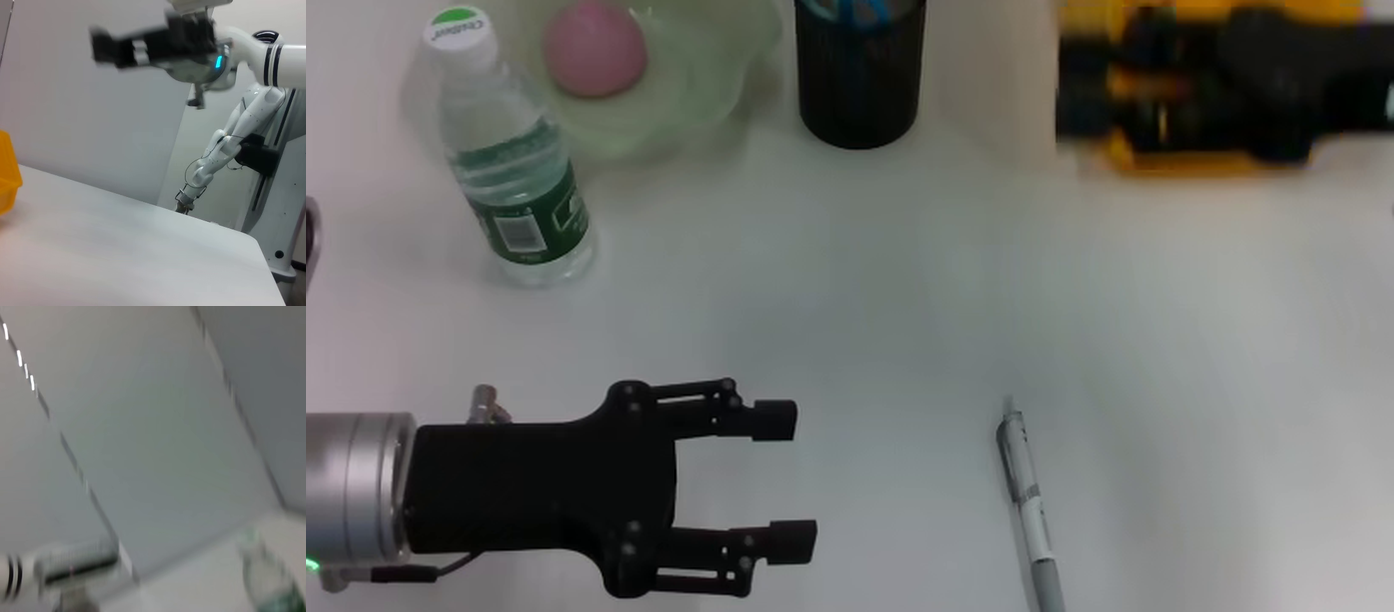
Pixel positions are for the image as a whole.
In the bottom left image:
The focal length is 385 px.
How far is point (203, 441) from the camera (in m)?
0.899
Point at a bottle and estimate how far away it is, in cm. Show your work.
Location: (266, 574)
Edges: (245, 588), (289, 570)
Size in pixels = √((289 − 245)² + (588 − 570)²) = 48 px
Actual size ≈ 5.5 cm
Depth = focal length × actual size ÷ size in pixels = 385 × 5.5 ÷ 48 = 44.1 cm
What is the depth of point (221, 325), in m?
0.800
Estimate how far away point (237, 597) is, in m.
0.668
